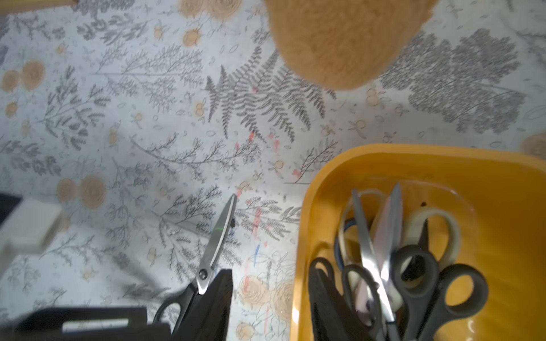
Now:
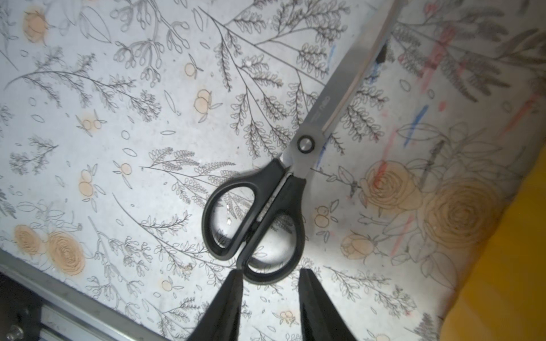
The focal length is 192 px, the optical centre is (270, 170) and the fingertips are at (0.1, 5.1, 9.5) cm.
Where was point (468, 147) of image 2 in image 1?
[283, 263]
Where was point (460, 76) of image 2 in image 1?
[269, 229]
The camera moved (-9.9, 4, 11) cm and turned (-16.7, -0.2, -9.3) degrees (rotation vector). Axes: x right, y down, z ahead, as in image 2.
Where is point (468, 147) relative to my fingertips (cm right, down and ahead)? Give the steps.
In image 1: (283, 263)
Lens distortion: small
Corrected for the turn = (283, 263) rotated by (16.7, 0.2, 9.3) degrees = (273, 202)
Parallax in x = 273 - 468 = -195 px
Pixels from centre = 273 - 270 = 3 px
Depth = (focal length * move right - pixels from centre * move ahead) / parallax = (192 * (-9.9) - 3 * 11) / (-195) = (-1900.8 - 33) / (-195) = -1933.8 / (-195) = 9.9 cm
Right of the camera = (x - centre x) * depth / focal length = (468 - 270) * 9.9 / 192 = 10.2 cm
Down from the camera = (y - centre y) * depth / focal length = (147 - 170) * 9.9 / 192 = -1.2 cm
Offset = (right, down, depth) - fingertips = (10.2, -1.2, 9.9) - (0.1, 5.1, 9.5) = (10.1, -6.3, 0.4) cm
Between the fingers? no
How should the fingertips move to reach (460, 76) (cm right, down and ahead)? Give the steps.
In image 1: (269, 229)
Lens distortion: small
Corrected for the turn = (269, 229) rotated by (16.7, 0.2, 9.3) degrees = (265, 171)
Parallax in x = 265 - 460 = -195 px
Pixels from centre = 265 - 270 = -5 px
Depth = (focal length * move right - pixels from centre * move ahead) / parallax = (192 * (-9.9) - (-5) * 11) / (-195) = (-1900.8 - (-55)) / (-195) = -1845.8 / (-195) = 9.5 cm
Right of the camera ~ 9.5 cm
Down from the camera ~ -4.3 cm
Offset = (right, down, depth) - fingertips = (9.5, -4.3, 9.5) - (0.1, 5.1, 9.5) = (9.4, -9.4, 0.0) cm
Between the fingers? no
